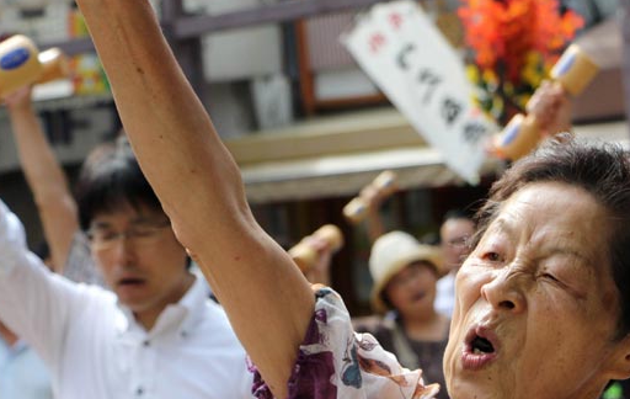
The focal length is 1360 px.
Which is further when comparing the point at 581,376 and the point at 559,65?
the point at 559,65

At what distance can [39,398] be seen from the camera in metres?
5.64

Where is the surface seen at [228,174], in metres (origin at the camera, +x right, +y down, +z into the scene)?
(-0.11, -0.03, 1.74)

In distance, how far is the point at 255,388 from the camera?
1785 millimetres

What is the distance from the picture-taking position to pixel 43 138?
12.9 feet

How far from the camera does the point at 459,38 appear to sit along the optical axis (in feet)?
39.8

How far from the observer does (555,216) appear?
176cm

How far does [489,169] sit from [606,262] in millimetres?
8488

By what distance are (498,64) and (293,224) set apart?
6.63m

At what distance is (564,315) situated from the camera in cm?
170

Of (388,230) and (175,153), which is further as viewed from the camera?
(388,230)

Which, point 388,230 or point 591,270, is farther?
point 388,230

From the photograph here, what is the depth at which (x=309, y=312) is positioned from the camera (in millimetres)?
1726

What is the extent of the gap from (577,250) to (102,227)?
5.53 ft

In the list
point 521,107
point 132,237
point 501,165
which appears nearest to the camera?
point 132,237

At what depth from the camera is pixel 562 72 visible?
12.9 feet

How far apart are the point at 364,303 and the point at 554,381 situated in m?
11.7

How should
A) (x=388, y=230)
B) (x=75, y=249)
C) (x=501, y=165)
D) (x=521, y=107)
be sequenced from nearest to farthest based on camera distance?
1. (x=75, y=249)
2. (x=521, y=107)
3. (x=501, y=165)
4. (x=388, y=230)

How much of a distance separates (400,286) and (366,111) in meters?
7.92

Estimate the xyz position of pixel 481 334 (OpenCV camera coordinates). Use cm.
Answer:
(21, 17, 170)

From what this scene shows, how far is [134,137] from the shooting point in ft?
5.58

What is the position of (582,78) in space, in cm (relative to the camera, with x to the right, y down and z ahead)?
(78, -35, 391)

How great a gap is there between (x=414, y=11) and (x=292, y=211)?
6648 mm
